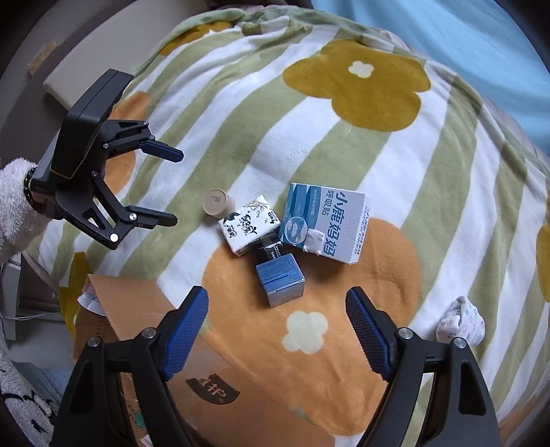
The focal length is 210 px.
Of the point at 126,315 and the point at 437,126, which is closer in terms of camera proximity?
the point at 126,315

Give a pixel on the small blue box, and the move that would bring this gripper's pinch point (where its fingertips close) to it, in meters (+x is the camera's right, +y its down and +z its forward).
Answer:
(283,279), offset (0.006, 0.003, 0.053)

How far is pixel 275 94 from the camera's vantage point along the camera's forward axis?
258mm

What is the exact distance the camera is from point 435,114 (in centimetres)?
20.4

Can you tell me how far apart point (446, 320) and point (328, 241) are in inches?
5.69

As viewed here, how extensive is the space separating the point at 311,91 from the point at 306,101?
0.083 ft

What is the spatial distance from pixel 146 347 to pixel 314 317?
0.527 feet

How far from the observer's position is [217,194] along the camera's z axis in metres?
0.236

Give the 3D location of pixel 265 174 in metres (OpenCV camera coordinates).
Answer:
(-0.012, -0.073, 0.248)

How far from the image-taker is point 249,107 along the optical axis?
0.837 ft

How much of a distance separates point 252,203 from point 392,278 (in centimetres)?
16.9

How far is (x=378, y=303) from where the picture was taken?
0.607 ft

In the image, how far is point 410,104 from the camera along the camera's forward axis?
21.7cm

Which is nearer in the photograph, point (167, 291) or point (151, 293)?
point (151, 293)

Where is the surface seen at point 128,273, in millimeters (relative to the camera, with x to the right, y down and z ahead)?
(-219, 58, 256)

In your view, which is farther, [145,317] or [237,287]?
[237,287]

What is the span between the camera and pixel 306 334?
186 millimetres

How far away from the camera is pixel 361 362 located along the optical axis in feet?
0.541
